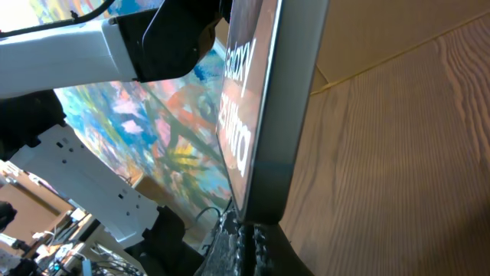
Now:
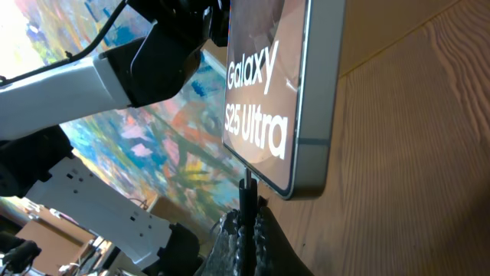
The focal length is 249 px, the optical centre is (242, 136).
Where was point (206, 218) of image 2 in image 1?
[189, 203]
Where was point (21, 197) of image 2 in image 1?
[4, 160]
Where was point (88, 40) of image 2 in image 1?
[89, 4]
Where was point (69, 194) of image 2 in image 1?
[57, 163]
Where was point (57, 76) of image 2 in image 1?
[60, 36]
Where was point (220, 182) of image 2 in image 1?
[208, 169]
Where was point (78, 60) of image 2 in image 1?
[84, 23]
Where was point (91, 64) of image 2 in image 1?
[99, 29]
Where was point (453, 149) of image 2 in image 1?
[452, 166]
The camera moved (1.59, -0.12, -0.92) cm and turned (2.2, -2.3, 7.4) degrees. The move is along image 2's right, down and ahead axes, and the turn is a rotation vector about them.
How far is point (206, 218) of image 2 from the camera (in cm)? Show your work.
In image 1: (189, 203)
Lens distortion: small
Corrected for the turn = (189, 203) rotated by (-2.2, 2.3, -7.4) degrees = (208, 219)
Disparity in x = 208 − 206 = 2 px, too small to triangulate
Depth ≈ 168.0 cm
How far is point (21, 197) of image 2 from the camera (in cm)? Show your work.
In image 1: (4, 160)
Lens distortion: small
Corrected for the turn = (4, 160) rotated by (-2.2, 2.3, -7.4) degrees = (26, 198)
Disparity in x = 26 − 21 = 5 px, too small to triangulate
Depth ≈ 30.0 cm
